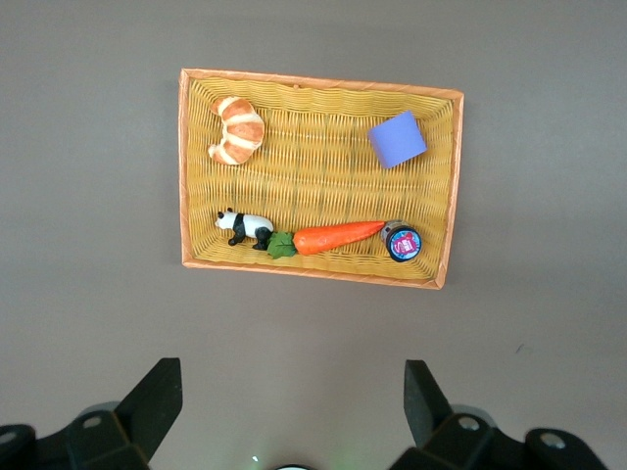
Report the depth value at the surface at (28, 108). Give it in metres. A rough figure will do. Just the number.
0.59
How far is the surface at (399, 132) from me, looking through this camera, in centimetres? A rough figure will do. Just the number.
51
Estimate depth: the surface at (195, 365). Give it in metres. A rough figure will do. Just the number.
0.66
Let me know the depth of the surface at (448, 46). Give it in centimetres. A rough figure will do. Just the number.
56
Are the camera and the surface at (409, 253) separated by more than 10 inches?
yes
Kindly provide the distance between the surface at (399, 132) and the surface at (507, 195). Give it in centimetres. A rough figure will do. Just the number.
22
